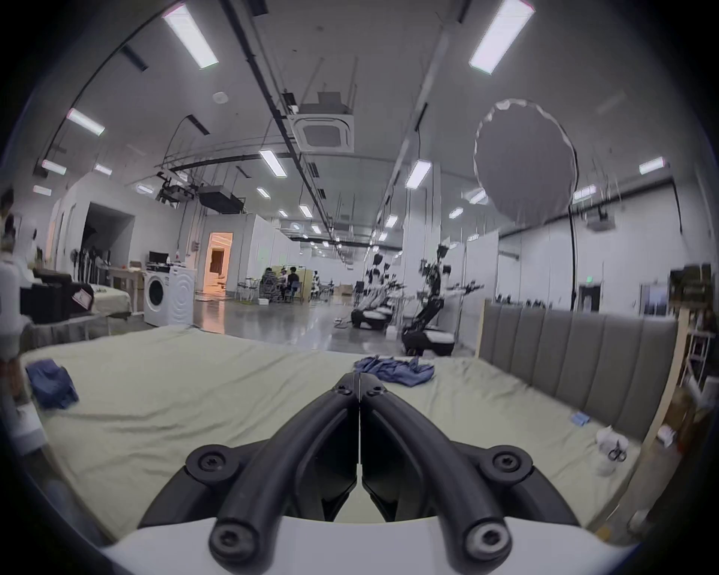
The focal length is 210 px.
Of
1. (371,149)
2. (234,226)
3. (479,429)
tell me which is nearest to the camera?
(479,429)

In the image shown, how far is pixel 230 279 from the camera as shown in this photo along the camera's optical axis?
22.160ft

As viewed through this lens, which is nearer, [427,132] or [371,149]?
[427,132]

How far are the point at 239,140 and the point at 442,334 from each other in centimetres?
765.2

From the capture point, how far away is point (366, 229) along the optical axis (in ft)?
29.893

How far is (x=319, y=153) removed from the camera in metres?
6.294

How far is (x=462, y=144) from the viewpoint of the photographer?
4.837 metres

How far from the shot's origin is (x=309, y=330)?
12.487 feet

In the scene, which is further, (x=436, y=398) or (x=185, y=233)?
(x=185, y=233)

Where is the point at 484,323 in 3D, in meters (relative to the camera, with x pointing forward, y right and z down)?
(1.167, 0.772, 0.216)

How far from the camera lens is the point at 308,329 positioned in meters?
3.799

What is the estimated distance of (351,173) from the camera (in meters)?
7.310

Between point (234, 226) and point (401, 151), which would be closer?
point (401, 151)

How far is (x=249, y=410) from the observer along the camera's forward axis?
45.2 centimetres

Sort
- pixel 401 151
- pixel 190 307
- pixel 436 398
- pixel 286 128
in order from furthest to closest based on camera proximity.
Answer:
1. pixel 401 151
2. pixel 286 128
3. pixel 190 307
4. pixel 436 398

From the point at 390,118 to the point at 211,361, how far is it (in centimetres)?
615.7

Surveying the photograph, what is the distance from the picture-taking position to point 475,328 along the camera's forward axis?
9.586ft

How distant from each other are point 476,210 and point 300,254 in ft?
24.597

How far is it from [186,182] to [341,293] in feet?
23.629

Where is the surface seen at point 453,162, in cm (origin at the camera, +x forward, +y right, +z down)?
(585.7, 312.7, -417.9)

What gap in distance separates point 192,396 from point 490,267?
3245mm

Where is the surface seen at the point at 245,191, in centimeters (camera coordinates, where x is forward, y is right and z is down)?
(720.5, -455.5, -388.1)

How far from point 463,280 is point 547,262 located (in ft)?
19.316
